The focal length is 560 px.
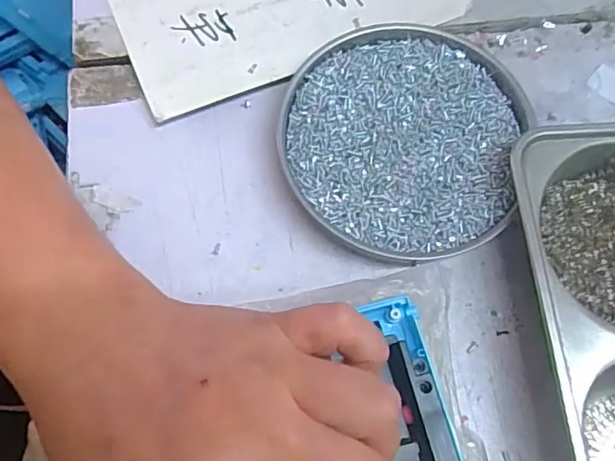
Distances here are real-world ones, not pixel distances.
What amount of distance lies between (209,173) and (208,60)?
0.069 m

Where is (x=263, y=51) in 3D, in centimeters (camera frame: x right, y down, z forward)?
(-2.6, -10.6, 33.3)

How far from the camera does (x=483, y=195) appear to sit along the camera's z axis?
0.296 metres

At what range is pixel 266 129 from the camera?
0.325 meters

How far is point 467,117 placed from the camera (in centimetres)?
31.2

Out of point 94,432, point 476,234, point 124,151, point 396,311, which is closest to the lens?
point 94,432

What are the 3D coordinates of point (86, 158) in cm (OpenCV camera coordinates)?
(-12.5, -4.1, 31.8)

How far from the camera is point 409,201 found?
300 mm

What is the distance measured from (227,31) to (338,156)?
0.107 m

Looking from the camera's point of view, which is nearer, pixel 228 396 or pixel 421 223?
pixel 228 396

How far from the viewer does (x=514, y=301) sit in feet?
0.976

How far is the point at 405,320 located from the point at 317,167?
10.0 cm

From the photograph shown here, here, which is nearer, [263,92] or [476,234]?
[476,234]

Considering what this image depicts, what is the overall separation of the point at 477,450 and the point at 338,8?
0.260 metres

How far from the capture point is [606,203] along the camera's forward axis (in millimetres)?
294

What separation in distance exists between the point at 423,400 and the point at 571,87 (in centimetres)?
21.7

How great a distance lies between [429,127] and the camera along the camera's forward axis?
31.3 cm

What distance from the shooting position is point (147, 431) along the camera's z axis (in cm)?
17.2

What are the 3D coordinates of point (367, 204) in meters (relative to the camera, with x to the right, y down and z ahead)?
(0.032, -0.014, 0.300)

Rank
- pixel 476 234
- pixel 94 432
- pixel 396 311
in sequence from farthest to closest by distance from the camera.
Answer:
pixel 476 234, pixel 396 311, pixel 94 432

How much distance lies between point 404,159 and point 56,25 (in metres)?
0.561

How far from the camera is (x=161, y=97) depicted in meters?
0.318

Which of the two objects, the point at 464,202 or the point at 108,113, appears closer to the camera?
the point at 464,202
